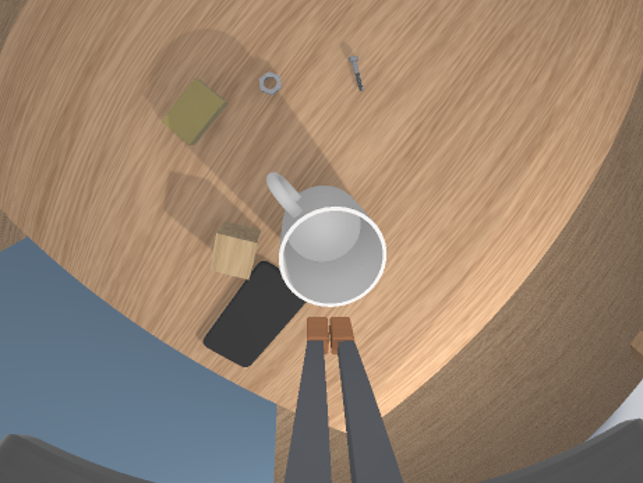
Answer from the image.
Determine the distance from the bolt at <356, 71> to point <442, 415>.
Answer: 72.3 inches
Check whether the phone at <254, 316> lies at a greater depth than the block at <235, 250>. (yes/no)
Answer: Yes
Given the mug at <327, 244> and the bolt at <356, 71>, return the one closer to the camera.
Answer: The bolt
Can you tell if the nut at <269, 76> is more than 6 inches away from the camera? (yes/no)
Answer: Yes
